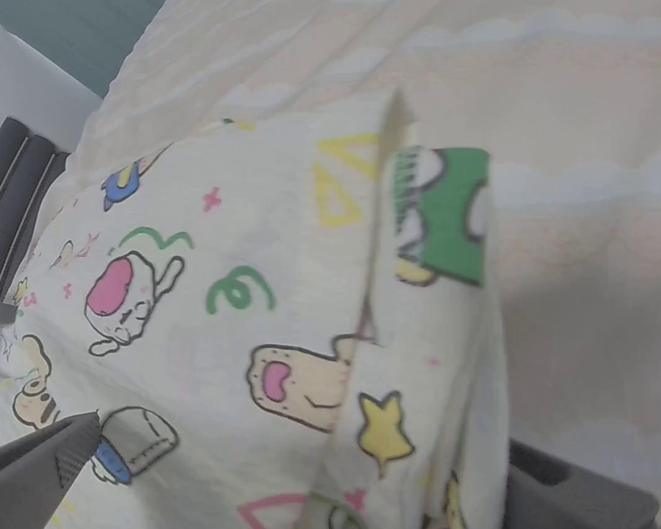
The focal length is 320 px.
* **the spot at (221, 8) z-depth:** 29.0 cm
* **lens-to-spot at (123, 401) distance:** 8.7 cm
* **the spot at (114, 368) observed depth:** 9.6 cm
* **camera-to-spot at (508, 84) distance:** 11.2 cm
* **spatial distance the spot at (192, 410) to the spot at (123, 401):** 2.7 cm
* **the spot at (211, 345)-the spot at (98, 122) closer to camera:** the spot at (211, 345)
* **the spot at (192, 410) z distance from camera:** 8.6 cm
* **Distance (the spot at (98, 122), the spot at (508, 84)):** 47.1 cm
